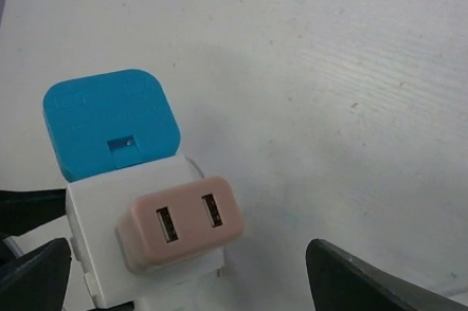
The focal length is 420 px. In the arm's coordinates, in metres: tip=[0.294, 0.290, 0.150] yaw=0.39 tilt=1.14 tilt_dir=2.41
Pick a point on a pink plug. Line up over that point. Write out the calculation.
Pink plug: at (181, 221)
Spot straight below the gripper: (190, 249)
Gap right in the image ≈ -0.003 m
Gap up in the image ≈ 0.010 m
Image right, in the arm's axes = (cos(yaw), sin(yaw)) = (cos(0.39), sin(0.39)) = (0.925, 0.380)
Image up, in the arm's axes = (-sin(yaw), cos(yaw)) = (-0.380, 0.925)
Move = gap right × image right + gap up × image up = -0.003 × (0.925, 0.380) + 0.010 × (-0.380, 0.925) = (-0.007, 0.008) m
Target = tip + move = (0.294, 0.290) + (-0.007, 0.008) = (0.287, 0.298) m
Length of the move = √((-0.007)² + 0.008²) = 0.011 m
Lined up already (within 0.02 m)? 0.011 < 0.02, so yes
